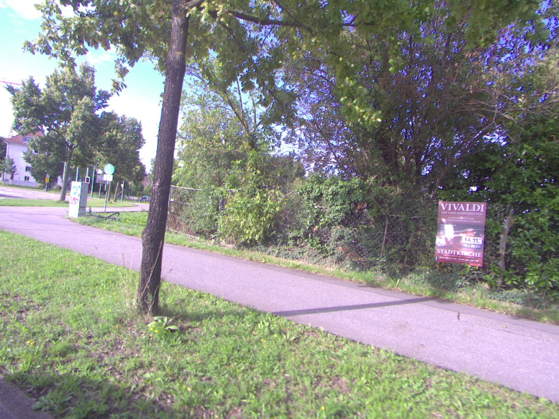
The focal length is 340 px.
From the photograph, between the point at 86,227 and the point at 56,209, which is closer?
the point at 86,227

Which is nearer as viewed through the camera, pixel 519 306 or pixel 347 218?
pixel 519 306

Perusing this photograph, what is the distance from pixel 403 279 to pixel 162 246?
17.4 feet

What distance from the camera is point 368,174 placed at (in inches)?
327

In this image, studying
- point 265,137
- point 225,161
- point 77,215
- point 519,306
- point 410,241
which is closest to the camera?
point 519,306

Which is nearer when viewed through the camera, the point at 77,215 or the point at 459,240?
the point at 459,240

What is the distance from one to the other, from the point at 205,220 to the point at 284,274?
5.90 m

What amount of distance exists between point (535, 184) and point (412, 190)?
7.14ft

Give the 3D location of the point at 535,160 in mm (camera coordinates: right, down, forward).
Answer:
(4672, -864, 6253)

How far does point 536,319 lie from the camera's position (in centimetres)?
552

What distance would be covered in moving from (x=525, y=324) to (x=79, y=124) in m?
25.3

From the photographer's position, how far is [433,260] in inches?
271

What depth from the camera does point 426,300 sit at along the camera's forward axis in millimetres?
6080

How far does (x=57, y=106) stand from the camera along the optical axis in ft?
78.2

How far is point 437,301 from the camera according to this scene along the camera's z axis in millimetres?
6120

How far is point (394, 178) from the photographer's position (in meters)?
7.44

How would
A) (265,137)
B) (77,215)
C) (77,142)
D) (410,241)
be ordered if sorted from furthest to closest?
(77,142), (77,215), (265,137), (410,241)

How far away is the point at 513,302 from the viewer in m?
6.07

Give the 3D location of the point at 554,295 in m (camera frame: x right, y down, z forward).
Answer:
(4.76, 1.43, 5.85)

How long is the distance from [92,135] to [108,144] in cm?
130

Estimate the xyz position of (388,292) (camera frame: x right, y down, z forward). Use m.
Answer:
(2.09, 1.52, 6.52)

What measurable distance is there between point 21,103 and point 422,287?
26.7 metres

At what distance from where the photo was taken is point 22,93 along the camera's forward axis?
73.6 feet
